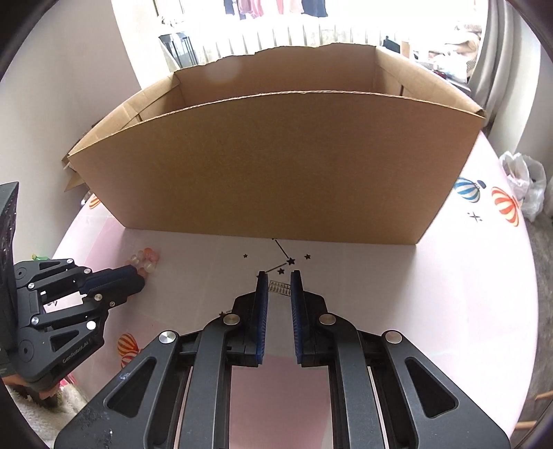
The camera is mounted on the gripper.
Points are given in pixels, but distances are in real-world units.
Q1. Measure how far the spot at pixel (169,312) and the spot at pixel (456,172) are from each other.
A1. around 21.2 cm

Q2. Tell me the distance from the camera to the spot at pixel (160,261).
A2. around 16.9 cm

Q3. What is the depth value of the spot at pixel (291,217)?
A3. around 14.0 cm

Q4. quick q: the spot at pixel (169,312) under 6.9 cm from the cam?
A4. no

Q5. Depth order question: does the spot at pixel (143,96) come after the spot at pixel (456,172) going away from the camera?
A5. yes

Q6. Which is nearer to the camera, would you say: the spot at pixel (105,204) or the spot at pixel (340,196)?
A6. the spot at pixel (340,196)

